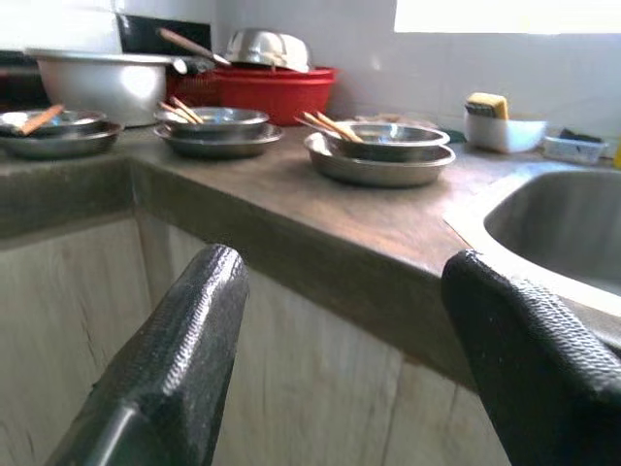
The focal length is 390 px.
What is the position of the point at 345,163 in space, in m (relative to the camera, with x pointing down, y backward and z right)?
(-0.075, -0.451, 0.040)

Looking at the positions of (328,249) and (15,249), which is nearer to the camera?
(328,249)

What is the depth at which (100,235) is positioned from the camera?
54.8cm

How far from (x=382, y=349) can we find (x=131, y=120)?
624mm

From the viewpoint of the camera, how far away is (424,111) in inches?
33.86

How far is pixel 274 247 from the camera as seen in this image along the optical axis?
0.395 m

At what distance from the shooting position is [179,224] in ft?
1.732

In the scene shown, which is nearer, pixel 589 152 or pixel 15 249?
pixel 15 249

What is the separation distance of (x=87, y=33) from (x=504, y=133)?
97.3cm

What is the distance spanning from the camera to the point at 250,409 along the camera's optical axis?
617 millimetres

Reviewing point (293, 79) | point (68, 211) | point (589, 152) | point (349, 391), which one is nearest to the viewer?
point (349, 391)

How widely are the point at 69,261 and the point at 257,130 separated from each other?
0.313m

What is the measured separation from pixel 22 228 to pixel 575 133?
0.855m

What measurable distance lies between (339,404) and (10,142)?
515mm

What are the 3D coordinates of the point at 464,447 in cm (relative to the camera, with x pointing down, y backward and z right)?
(18.7, -33.6, 13.1)

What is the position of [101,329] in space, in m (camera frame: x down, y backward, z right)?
(0.154, -0.599, -0.320)

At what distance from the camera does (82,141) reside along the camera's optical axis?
1.652 ft

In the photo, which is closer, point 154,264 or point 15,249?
point 15,249

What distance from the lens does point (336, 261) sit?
0.343m

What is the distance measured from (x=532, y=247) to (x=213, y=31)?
3.525ft

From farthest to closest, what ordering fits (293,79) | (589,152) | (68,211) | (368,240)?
1. (293,79)
2. (589,152)
3. (68,211)
4. (368,240)

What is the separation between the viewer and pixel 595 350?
60 millimetres

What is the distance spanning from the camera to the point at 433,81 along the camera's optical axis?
832 mm
